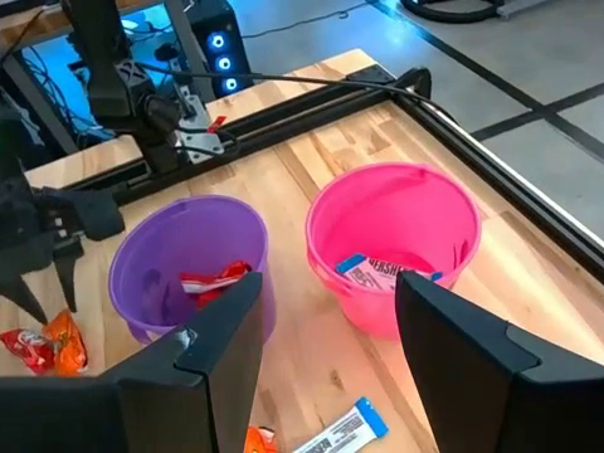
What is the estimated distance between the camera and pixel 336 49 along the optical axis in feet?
8.262

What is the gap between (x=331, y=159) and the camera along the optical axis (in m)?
0.588

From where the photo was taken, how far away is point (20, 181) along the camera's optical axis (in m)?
0.369

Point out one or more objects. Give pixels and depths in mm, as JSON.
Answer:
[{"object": "blue-and-white bar", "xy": [385, 271], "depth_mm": 436}]

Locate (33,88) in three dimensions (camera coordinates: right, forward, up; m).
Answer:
(-0.934, 1.401, 0.479)

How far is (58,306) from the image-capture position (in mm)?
494

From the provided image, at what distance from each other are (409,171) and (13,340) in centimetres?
46.7

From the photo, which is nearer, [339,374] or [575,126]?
[339,374]

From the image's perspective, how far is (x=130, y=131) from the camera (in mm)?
532

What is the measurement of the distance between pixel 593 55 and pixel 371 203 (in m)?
2.318

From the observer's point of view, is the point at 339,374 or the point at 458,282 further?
the point at 458,282

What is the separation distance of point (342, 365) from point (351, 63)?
1.831 ft

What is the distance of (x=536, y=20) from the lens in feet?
7.782

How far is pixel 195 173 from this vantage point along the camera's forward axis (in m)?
0.610

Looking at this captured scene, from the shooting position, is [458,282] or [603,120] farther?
[603,120]

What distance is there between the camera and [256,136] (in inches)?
24.68

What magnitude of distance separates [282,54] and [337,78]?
6.760 feet

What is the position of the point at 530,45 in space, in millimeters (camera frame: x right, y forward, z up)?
(1247, 2210, 986)
